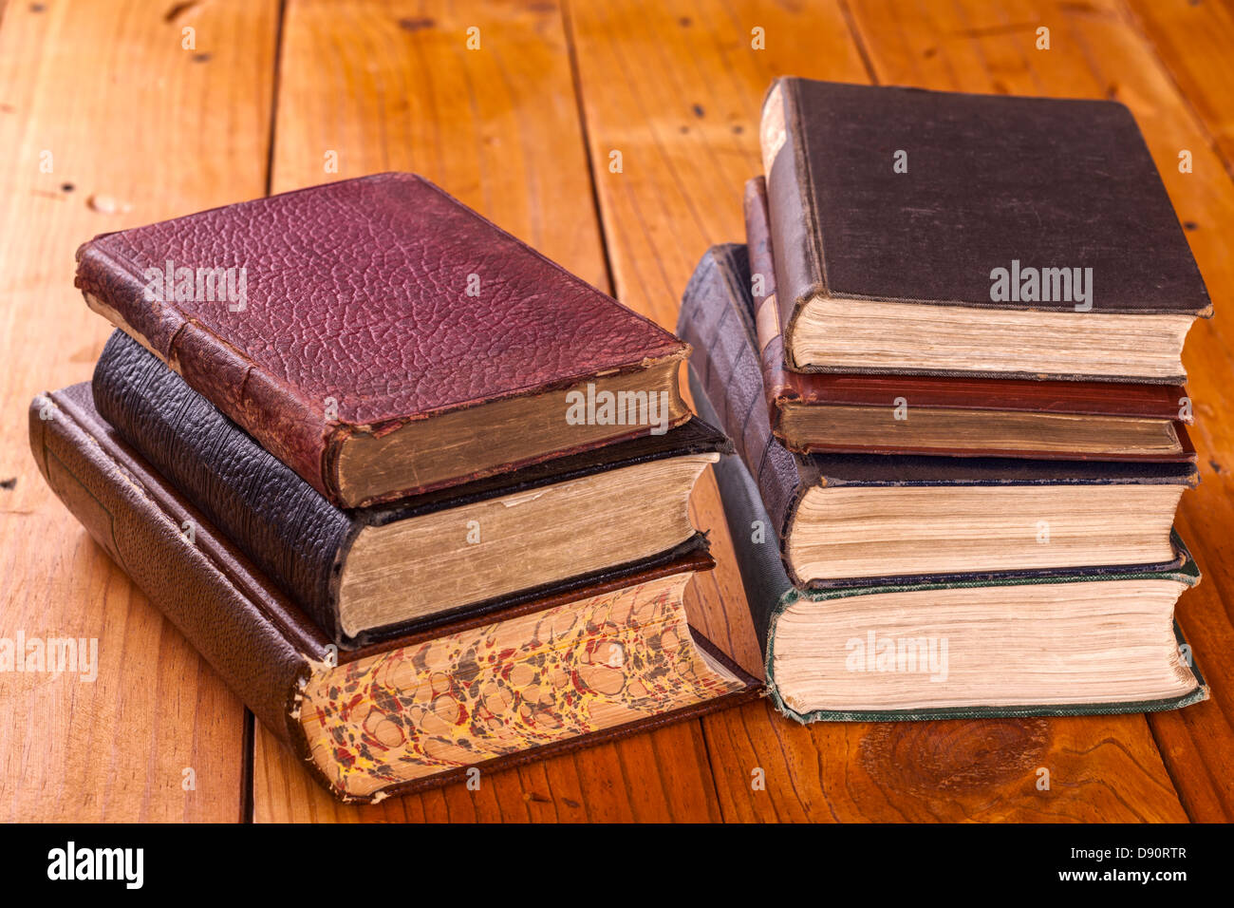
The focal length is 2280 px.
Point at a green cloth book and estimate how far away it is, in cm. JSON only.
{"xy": [961, 633], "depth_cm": 69.3}
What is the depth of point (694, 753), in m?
0.674
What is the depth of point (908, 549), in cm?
68.4
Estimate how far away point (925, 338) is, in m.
0.672
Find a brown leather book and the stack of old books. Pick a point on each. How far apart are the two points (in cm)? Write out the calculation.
Brown leather book: pixel (410, 674), depth ≈ 64.6 cm
Stack of old books: pixel (391, 481), depth ≈ 62.1 cm
Difference in the image plane ≈ 5.5 cm
Depth difference = 64.6 - 62.1 = 2.5 cm
Total distance = sqrt(difference in the image plane^2 + depth difference^2) = sqrt(5.5^2 + 2.5^2) = 6.0 cm
